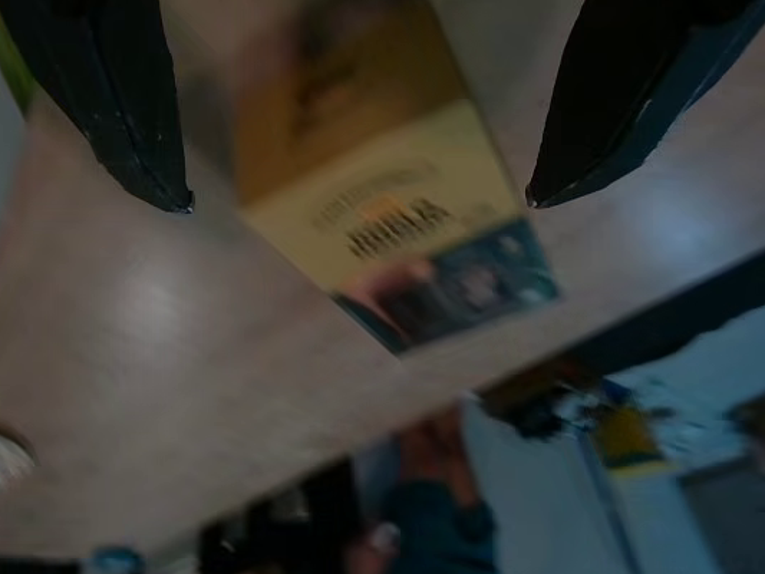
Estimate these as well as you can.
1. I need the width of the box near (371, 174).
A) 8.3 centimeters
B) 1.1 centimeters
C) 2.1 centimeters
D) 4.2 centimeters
A)
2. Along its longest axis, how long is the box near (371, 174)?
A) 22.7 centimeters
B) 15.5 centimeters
B)
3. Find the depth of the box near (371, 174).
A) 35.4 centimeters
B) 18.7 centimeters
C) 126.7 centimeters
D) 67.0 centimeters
B)
